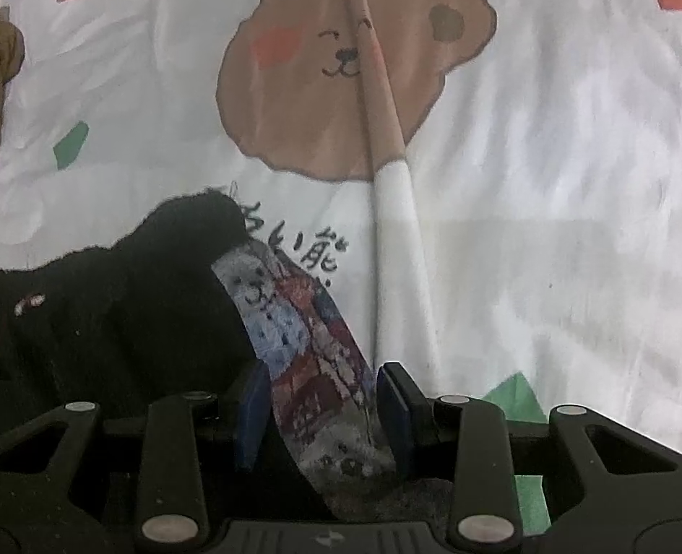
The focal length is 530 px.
Please report the distance between the lens and the spot at pixel (654, 331).
a. 169 mm
b. 90 mm
-> a
Which is closest to the camera between the spot at pixel (558, 217) and the spot at pixel (116, 144)?
a. the spot at pixel (558, 217)
b. the spot at pixel (116, 144)
-> a
depth from camera for the spot at pixel (47, 162)
a. 177 mm
b. 384 mm
c. 82 mm
-> b
